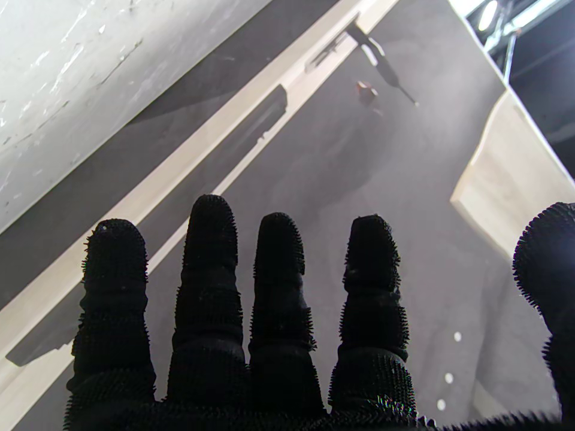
The surface at 320,95 is at a depth of 69.5 cm.
The depth of the surface at 155,213 is 48.6 cm.
In this image, the depth of the surface at 402,127 is roughly 78.9 cm.
In this image, the depth of the surface at 235,137 is roughly 58.4 cm.
The estimated depth of the surface at 138,85 from the camera is 43.1 cm.
